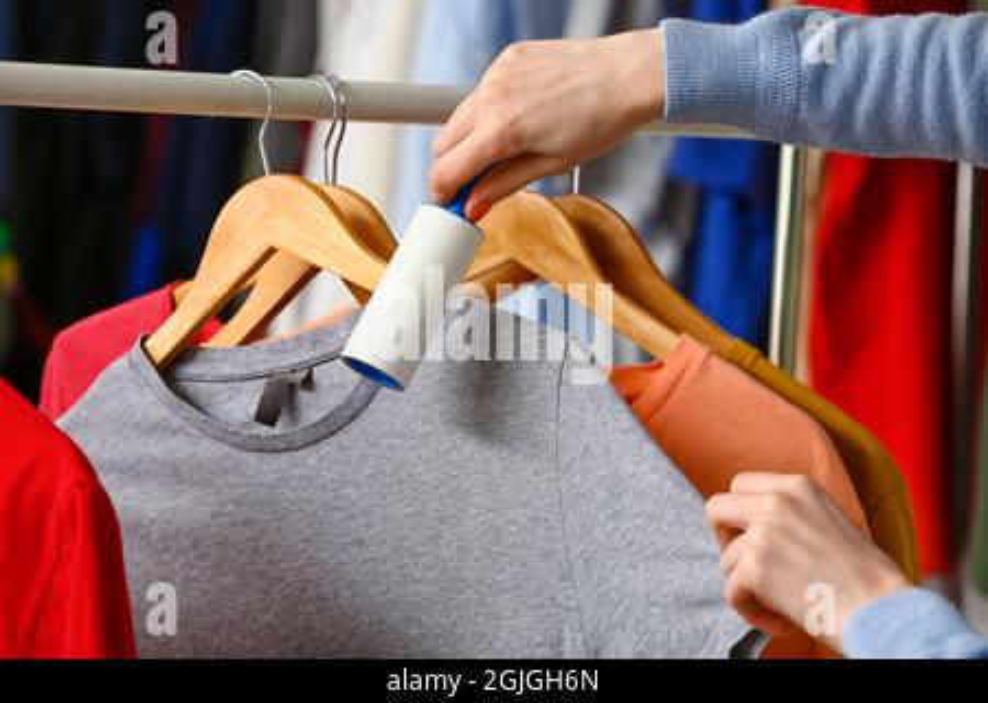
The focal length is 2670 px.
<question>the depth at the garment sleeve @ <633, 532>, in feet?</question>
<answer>5.3 ft</answer>
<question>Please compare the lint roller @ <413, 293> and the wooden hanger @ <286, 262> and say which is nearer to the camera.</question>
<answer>The lint roller</answer>
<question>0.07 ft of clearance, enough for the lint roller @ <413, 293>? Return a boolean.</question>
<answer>False</answer>
